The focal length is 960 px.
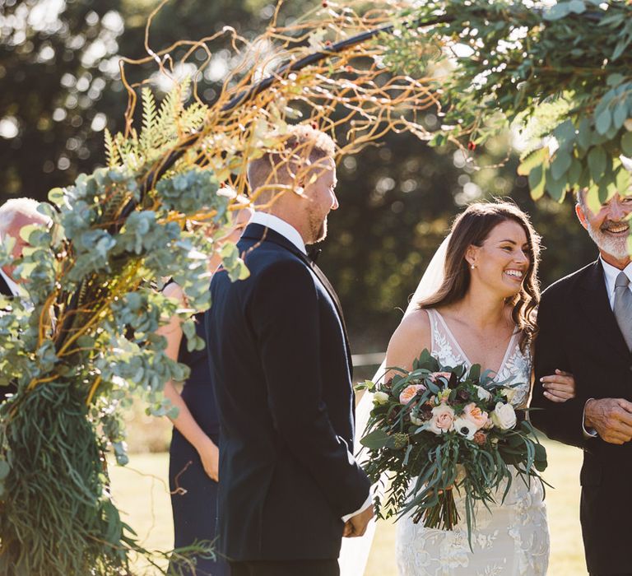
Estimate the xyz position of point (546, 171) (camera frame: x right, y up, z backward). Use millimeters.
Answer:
(653, 329, -2729)

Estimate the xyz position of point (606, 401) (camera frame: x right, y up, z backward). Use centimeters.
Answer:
(126, -49, -418)

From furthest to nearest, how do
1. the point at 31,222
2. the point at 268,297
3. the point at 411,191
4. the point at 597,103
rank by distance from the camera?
the point at 411,191
the point at 31,222
the point at 268,297
the point at 597,103

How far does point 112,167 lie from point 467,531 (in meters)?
2.52

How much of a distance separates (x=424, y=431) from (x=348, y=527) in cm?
80

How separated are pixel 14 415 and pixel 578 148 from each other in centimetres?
176

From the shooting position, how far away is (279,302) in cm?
321

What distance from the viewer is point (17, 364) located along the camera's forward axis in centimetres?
277

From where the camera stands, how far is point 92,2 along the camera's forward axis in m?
26.9

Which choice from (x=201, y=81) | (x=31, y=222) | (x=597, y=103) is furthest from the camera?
(x=201, y=81)

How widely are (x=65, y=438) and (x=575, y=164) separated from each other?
163cm

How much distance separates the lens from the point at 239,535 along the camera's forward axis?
3.35m

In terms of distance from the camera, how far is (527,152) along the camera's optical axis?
2.82m

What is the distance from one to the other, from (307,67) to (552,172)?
0.83 meters

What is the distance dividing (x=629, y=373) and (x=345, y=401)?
1.52 meters

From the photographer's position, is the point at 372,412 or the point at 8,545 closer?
the point at 8,545

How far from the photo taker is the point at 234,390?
3344 millimetres

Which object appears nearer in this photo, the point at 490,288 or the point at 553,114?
the point at 553,114

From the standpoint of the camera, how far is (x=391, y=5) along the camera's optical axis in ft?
9.60

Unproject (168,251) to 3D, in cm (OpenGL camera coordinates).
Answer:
(-41, 10, -267)

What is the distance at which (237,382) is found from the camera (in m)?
3.33

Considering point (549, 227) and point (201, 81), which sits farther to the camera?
point (549, 227)

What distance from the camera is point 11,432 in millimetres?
2689
